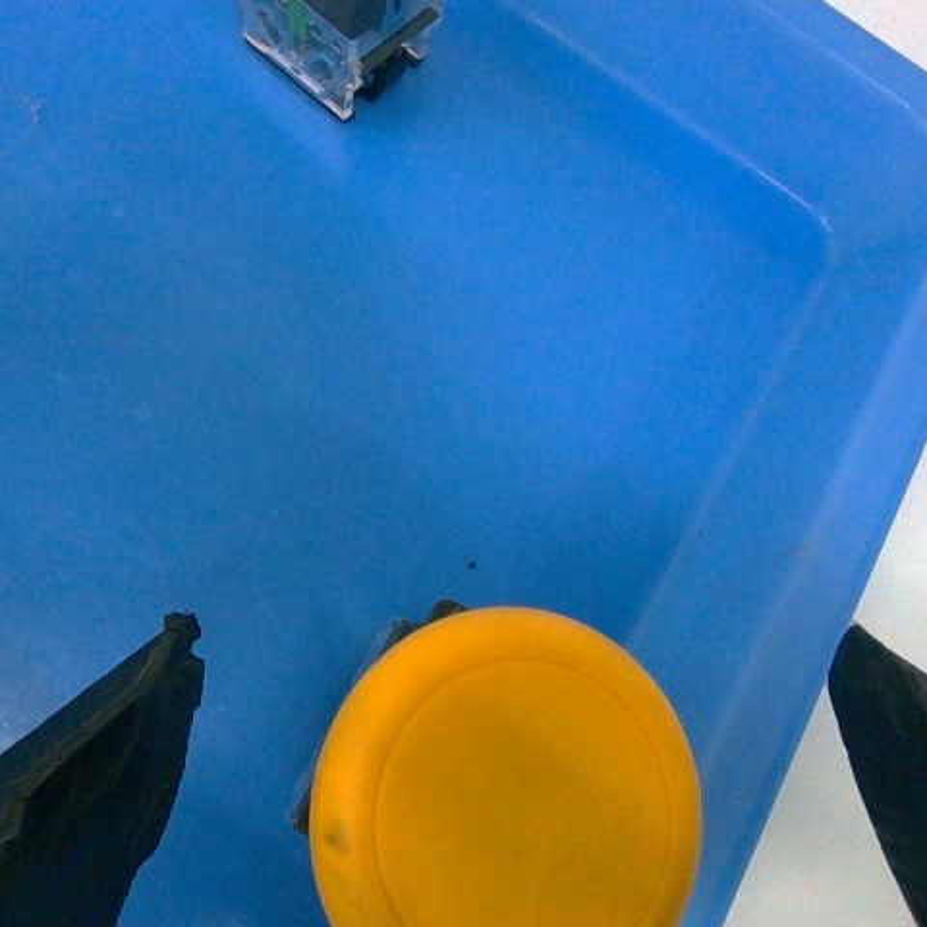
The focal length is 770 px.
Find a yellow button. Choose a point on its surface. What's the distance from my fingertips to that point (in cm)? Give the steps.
Where the fingertips would meet: pixel (513, 658), depth: about 10.1 cm
Yellow button: pixel (506, 771), depth: about 7.0 cm
Forward = object depth - fingertip depth = 7.0 - 10.1 = -3.1 cm
Right of the fingertips: about -0.3 cm
Down from the fingertips: about 0.3 cm
Distance = sqrt(forward^2 + right^2 + down^2) = sqrt((-3.1)^2 + (-0.3)^2 + 0.3^2) = 3.1 cm
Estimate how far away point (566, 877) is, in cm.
6.9
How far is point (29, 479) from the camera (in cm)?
14.0
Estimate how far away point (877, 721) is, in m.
0.091
